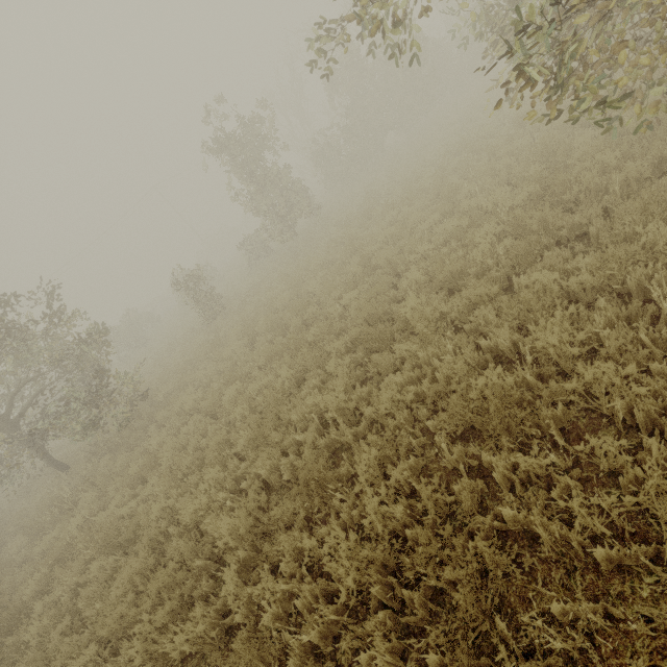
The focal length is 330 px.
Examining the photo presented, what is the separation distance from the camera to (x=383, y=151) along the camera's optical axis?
2252cm

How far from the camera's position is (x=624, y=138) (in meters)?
6.11

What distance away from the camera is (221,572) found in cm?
492

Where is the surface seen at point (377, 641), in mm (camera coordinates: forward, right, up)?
(2881, 383, -2660)

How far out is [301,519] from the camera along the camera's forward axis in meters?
4.43

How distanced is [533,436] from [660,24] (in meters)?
4.54

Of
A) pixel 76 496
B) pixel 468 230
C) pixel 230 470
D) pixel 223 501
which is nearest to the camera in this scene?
pixel 223 501

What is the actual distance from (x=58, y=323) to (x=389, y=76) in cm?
2402

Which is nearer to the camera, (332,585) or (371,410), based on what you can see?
(332,585)

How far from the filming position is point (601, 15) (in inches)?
147

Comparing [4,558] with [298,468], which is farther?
[4,558]

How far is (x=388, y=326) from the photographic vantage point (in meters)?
6.58

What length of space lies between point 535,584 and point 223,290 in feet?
74.8

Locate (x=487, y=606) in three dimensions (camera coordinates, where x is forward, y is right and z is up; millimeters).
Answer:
(2705, 1247, -2211)

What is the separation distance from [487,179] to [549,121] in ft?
14.1

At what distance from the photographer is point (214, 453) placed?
6555mm

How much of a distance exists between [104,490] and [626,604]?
10814mm

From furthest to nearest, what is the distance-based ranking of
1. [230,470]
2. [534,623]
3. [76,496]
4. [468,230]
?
[76,496], [468,230], [230,470], [534,623]

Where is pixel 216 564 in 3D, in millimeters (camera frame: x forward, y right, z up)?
(5016, -1763, -3472)

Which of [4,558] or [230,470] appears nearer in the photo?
[230,470]

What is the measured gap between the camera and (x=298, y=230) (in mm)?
20766

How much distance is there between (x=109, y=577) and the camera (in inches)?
241

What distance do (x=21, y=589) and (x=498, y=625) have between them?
9.75m
